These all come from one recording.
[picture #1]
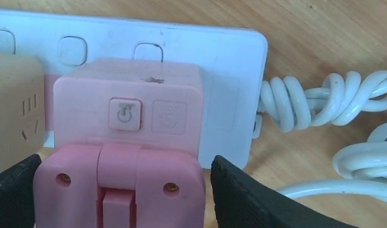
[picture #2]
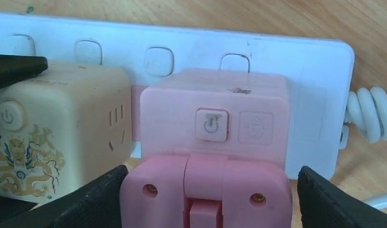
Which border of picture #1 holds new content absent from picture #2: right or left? Right.
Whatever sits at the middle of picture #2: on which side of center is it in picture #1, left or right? Left.
